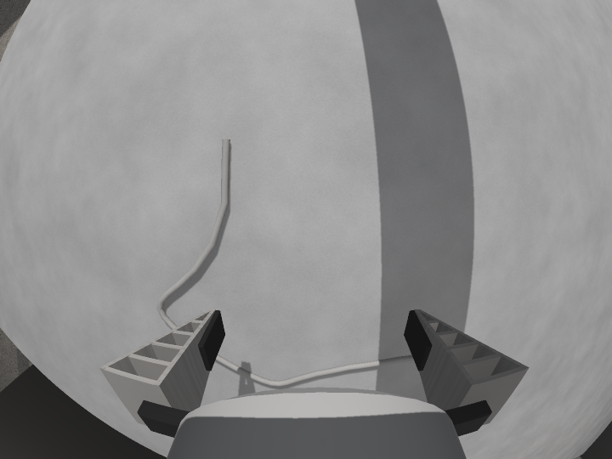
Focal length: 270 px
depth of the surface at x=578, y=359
About 6.5 inches
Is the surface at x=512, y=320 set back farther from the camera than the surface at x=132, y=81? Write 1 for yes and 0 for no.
1
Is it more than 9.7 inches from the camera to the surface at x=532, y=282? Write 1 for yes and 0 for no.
0
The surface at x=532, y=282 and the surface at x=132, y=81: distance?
About 11.5 inches
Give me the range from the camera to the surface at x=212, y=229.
About 5.1 inches
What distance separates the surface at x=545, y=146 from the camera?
About 4.8 inches
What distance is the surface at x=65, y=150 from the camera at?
About 4.7 inches
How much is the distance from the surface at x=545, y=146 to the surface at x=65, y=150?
About 12.6 inches
